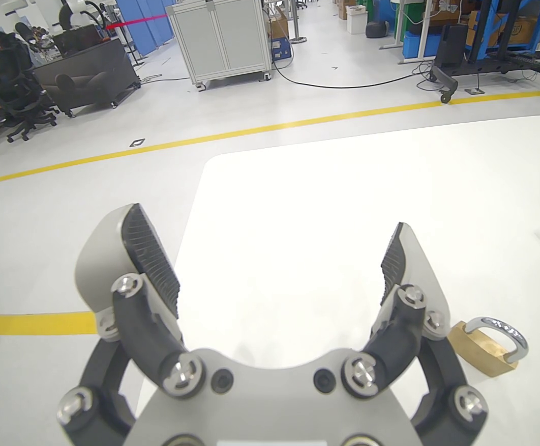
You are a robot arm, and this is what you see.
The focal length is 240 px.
I'd like the distance from the camera to the spot at pixel (96, 29). Roughly is fine. around 9 feet
How far is it from the padlock at pixel (490, 345) over to the spot at pixel (96, 29)? Roughly is fine. around 14 feet
Find out if the spot at pixel (141, 86) is farther than 20 feet from the camera no
What's the distance from my viewpoint to the spot at pixel (36, 413)? Roughly is fine. around 3 feet
Would the padlock at pixel (490, 345) be more than 0.26 feet from the camera in this shot? yes
